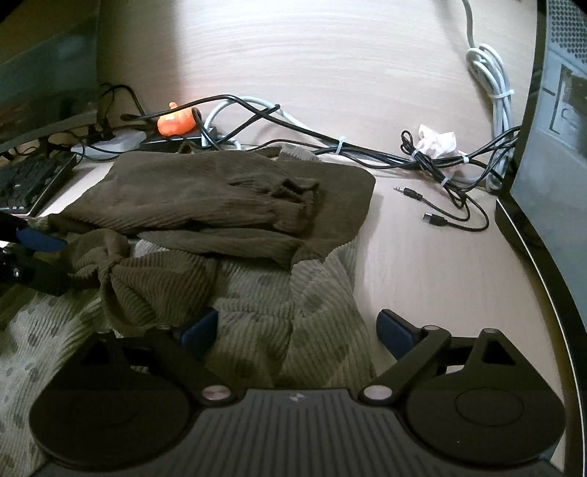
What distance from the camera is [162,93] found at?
351 mm

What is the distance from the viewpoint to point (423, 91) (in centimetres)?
26.8

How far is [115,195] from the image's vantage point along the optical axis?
22.0 centimetres

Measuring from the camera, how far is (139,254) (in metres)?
0.177

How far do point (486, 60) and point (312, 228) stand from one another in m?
0.275

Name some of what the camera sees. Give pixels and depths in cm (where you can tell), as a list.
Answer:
- white coiled cord [493, 73]
- tabletop [421, 264]: 20.1 cm
- twisted dark sleeve [146, 282]: 13.3 cm
- crumpled white paper [438, 141]: 27.7 cm
- sleeve cuff [293, 191]: 20.8 cm
- brown-green ribbed sweater [234, 198]: 19.4 cm

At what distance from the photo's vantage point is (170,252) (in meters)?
0.164

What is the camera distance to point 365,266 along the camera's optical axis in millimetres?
199

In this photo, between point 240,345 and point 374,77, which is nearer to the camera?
point 240,345

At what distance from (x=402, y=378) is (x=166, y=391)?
57mm

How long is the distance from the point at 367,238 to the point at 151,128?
384mm

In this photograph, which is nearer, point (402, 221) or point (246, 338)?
point (246, 338)

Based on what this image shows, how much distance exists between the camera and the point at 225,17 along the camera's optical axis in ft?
0.857

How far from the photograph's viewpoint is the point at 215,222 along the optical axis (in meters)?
0.183

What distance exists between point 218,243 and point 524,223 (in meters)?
0.270

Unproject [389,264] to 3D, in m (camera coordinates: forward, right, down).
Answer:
(0.201, 0.070, 0.013)

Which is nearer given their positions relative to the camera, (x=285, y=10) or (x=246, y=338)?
(x=246, y=338)

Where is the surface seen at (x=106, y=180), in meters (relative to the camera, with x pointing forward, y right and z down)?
(0.246, -0.210, -0.073)
